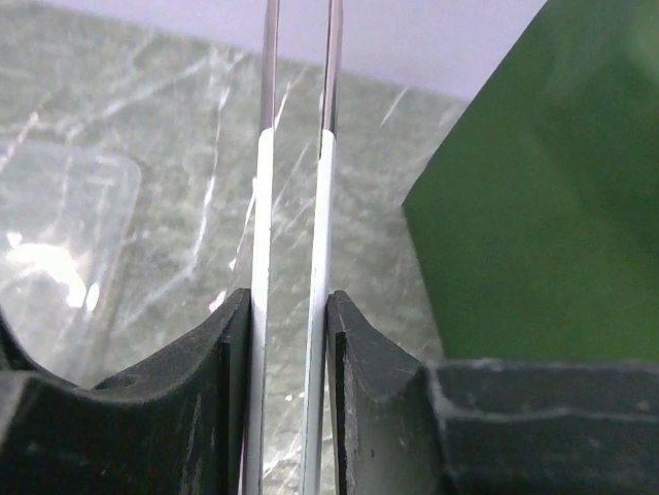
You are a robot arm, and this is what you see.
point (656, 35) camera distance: 15.3 centimetres.
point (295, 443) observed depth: 32.1 centimetres.
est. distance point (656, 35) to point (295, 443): 30.2 centimetres.
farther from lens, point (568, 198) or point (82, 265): Point (82, 265).
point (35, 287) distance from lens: 34.1 centimetres.
